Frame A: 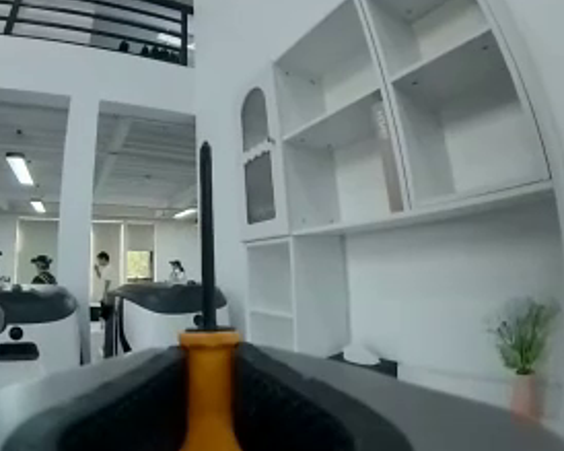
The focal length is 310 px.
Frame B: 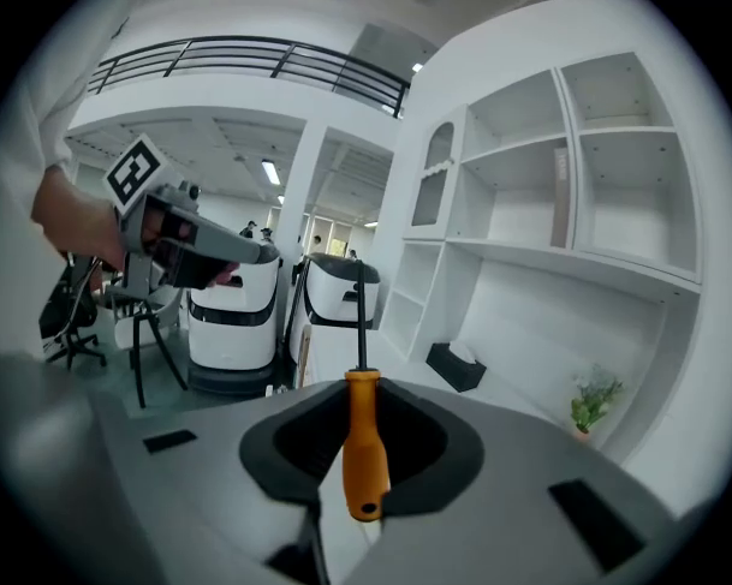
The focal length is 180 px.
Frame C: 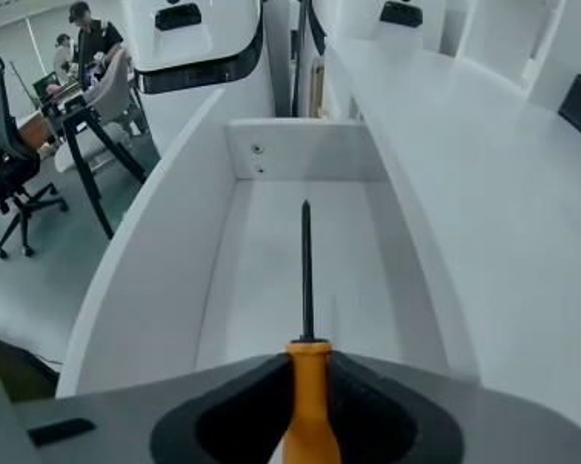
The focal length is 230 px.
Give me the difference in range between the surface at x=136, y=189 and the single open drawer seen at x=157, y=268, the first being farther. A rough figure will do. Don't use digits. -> one hundred twenty-two centimetres
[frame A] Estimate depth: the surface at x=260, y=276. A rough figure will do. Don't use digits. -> one hundred twenty-one centimetres
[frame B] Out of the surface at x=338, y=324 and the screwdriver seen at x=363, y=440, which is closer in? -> the screwdriver seen at x=363, y=440
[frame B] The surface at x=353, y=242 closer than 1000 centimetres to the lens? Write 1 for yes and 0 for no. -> 1
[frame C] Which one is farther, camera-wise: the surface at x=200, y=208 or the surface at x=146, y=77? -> the surface at x=146, y=77
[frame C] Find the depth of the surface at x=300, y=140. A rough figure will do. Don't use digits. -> twenty-six centimetres
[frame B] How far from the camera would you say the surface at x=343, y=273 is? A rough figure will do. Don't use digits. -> one hundred seventeen centimetres
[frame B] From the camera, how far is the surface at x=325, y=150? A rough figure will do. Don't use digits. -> two hundred twelve centimetres
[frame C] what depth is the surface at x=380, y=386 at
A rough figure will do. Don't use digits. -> seven centimetres
